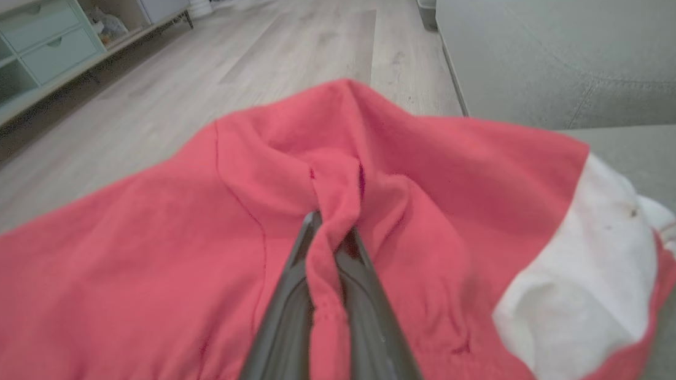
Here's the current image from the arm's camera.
Q1. Compute the depth of the red garment at pixel (456, 177) in camera coordinates.
A1. 12.7 cm from the camera.

Q2. Compute the depth of pixel (102, 79) in camera coordinates.
A2. 179.6 cm from the camera.

Q3. Compute the depth of pixel (440, 68) in camera coordinates.
A3. 116.8 cm from the camera.

Q4. Compute the depth of pixel (243, 59) in camera coordinates.
A4. 160.9 cm from the camera.

Q5. Compute the depth of pixel (81, 146) in camera coordinates.
A5. 117.4 cm from the camera.

Q6. Compute the depth of pixel (256, 151) in camera coordinates.
A6. 12.9 cm from the camera.

Q7. depth of pixel (611, 228)
A7. The depth is 11.0 cm.

Q8. Find the depth of pixel (86, 159).
A8. Depth: 109.2 cm.

